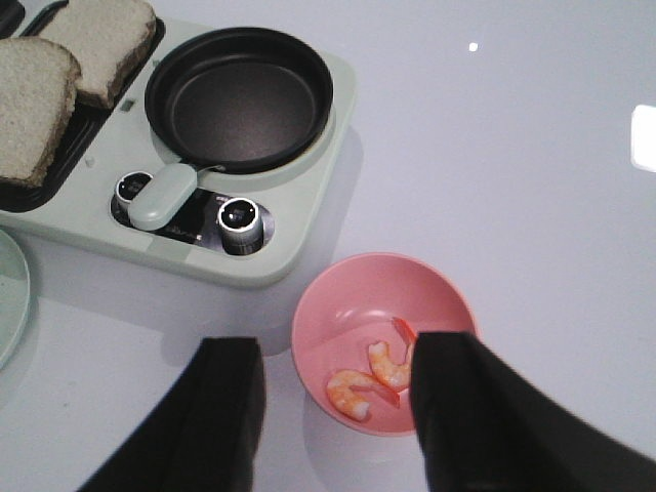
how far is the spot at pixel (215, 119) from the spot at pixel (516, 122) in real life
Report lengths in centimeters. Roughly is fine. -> I'd say 31 cm.
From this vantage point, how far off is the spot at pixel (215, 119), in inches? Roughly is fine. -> It's roughly 18 in from the lens.
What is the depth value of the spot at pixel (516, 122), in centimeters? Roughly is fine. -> 54 cm or so.
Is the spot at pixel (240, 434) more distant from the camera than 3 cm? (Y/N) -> Y
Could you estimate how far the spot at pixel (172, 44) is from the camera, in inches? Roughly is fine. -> About 20 in.
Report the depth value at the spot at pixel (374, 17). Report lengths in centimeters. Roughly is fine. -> That's 63 cm.
